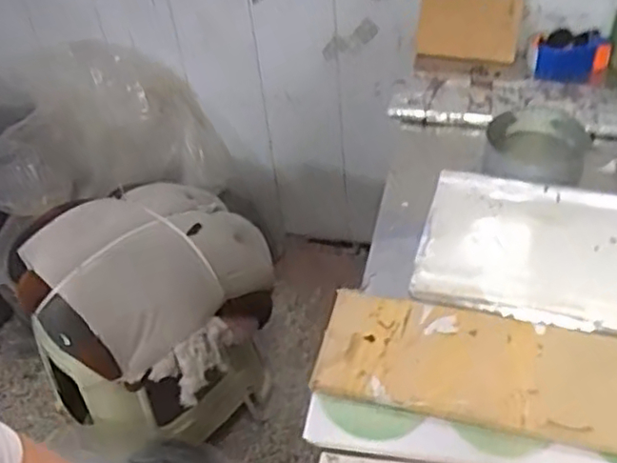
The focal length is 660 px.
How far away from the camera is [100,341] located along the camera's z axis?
1.175 meters

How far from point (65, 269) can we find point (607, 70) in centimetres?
116.6

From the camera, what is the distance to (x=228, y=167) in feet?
5.534

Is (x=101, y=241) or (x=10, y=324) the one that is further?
(x=10, y=324)

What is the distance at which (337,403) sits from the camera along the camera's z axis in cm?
83.1

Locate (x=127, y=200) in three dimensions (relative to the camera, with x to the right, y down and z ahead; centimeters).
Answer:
(-37.8, -6.5, 140.2)

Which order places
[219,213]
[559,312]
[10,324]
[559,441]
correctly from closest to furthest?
[559,441]
[559,312]
[219,213]
[10,324]

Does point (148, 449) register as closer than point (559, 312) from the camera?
No

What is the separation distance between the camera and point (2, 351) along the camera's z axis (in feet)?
5.975

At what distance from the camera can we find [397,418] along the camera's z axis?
809mm

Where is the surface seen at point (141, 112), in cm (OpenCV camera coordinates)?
(-41.0, -29.2, 165.3)

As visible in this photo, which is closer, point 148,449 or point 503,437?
point 503,437

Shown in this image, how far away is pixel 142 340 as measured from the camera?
1.214m

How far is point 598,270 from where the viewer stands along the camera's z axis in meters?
0.939

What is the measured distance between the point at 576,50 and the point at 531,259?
63.3 centimetres

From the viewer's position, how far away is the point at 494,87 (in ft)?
4.342

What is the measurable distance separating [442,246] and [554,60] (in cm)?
62.1

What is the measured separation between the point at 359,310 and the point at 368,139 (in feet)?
2.954

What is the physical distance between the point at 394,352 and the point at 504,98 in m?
0.658

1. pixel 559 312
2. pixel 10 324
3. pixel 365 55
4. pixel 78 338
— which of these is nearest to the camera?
pixel 559 312

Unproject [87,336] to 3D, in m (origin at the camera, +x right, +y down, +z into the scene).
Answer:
(-0.389, 0.186, 1.186)

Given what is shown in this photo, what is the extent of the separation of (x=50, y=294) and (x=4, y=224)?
612 mm

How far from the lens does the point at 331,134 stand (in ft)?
5.849
